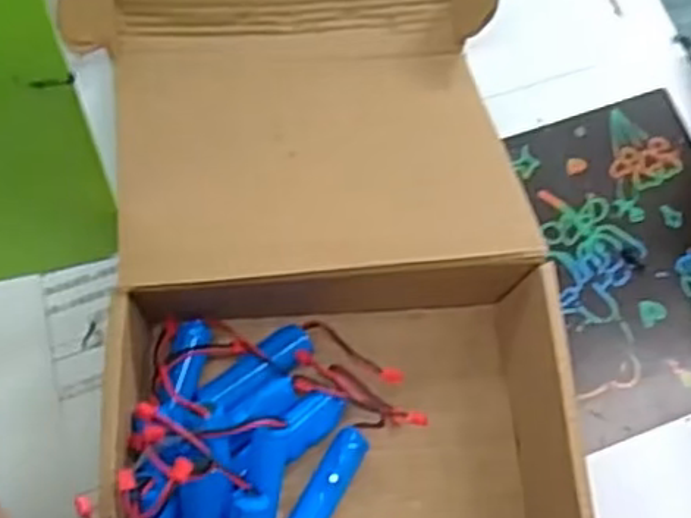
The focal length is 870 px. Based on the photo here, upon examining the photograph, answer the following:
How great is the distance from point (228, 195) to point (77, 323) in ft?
0.28

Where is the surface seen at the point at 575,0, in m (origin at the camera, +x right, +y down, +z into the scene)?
(0.111, -0.124, 0.434)

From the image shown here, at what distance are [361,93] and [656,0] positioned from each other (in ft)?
0.52

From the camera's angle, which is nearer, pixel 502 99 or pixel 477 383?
pixel 477 383

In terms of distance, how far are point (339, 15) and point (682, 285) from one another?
0.652 ft

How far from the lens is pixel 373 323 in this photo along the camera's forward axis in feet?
1.24

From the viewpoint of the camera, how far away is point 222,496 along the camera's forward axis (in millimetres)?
310

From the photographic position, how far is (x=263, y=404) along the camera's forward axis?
0.34 meters

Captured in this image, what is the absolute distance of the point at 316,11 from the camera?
1.338 ft

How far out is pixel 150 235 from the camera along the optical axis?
33.1 centimetres

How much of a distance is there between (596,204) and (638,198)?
21 millimetres

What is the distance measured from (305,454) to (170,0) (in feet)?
0.68

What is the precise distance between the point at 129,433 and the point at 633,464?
0.680ft

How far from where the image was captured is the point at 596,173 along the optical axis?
409 millimetres

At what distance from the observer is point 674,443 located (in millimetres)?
369

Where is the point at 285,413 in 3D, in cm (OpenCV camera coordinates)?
(-2.4, 6.1, 34.0)

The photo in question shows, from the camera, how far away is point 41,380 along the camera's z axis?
34.8cm

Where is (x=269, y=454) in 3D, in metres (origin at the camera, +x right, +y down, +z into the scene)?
(-0.029, 0.074, 0.322)

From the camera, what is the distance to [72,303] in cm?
36.5
